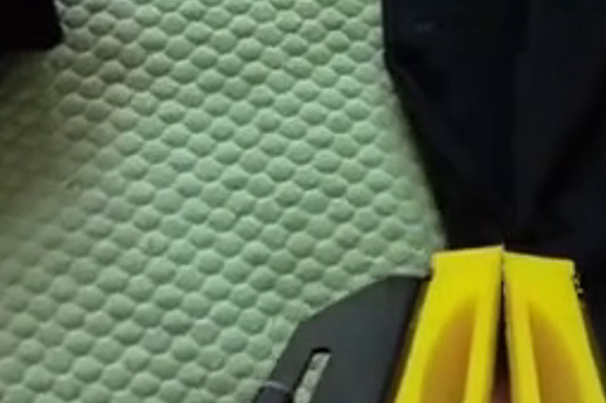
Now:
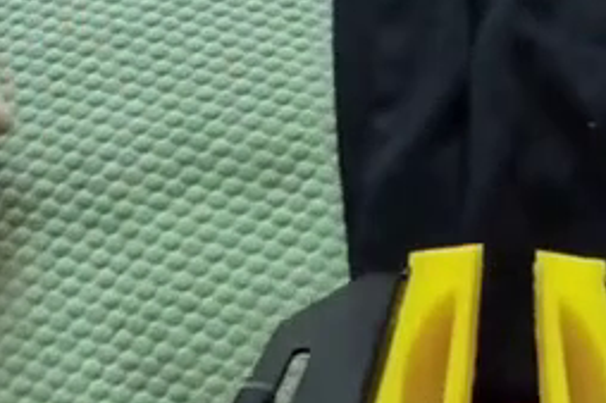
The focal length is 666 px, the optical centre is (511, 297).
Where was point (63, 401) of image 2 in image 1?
[163, 291]
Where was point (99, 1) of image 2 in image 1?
out of view
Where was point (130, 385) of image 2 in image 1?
[249, 273]
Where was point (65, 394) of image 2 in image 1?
[166, 282]
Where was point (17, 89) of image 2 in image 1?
out of view
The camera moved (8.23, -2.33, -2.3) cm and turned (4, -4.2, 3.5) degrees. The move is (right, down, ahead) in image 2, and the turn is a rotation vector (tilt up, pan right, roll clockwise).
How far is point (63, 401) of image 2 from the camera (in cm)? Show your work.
In image 1: (163, 291)
Lens distortion: too large to triangulate
Depth ≈ 23.2 cm
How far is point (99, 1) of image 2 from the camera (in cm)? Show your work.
In image 1: out of view, so can't triangulate
Depth ≈ 25.8 cm
